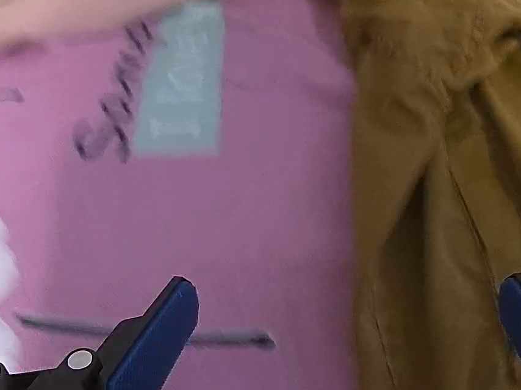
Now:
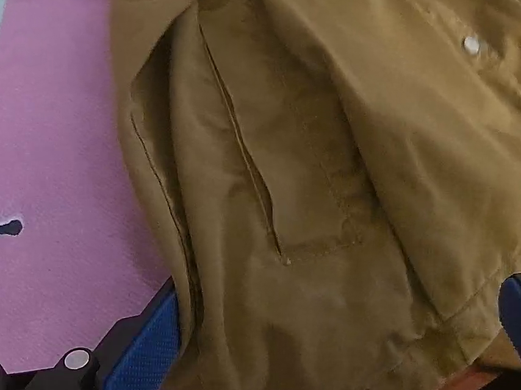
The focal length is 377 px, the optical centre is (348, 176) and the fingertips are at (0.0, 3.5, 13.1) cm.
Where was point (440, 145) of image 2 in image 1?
out of view
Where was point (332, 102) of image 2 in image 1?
out of view
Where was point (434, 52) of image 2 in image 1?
out of view
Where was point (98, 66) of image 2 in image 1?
[341, 185]
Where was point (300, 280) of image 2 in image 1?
out of view
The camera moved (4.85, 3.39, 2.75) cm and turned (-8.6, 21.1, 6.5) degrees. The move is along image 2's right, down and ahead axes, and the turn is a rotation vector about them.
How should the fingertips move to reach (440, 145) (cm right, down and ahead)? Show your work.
In image 1: out of view, so can't triangulate
Depth ≈ 15.0 cm
Right of the camera = (x − centre x) × depth / focal length = (440 − 348) × 15.0 / 377 = 3.7 cm
Down from the camera = (y − centre y) × depth / focal length = (145 − 176) × 15.0 / 377 = -1.2 cm
From the fingertips = (right, down, depth) − fingertips = (3.7, -1.2, 15.0) − (0.0, 3.5, 13.1) = (3.7, -4.7, 1.9) cm
Between the fingers? no
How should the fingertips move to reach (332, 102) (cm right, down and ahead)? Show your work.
In image 1: out of view, so can't triangulate
Depth ≈ 15.8 cm
Right of the camera = (x − centre x) × depth / focal length = (332 − 348) × 15.8 / 377 = -0.7 cm
Down from the camera = (y − centre y) × depth / focal length = (102 − 176) × 15.8 / 377 = -3.1 cm
From the fingertips = (right, down, depth) − fingertips = (-0.7, -3.1, 15.8) − (0.0, 3.5, 13.1) = (-0.7, -6.6, 2.7) cm
Between the fingers? no
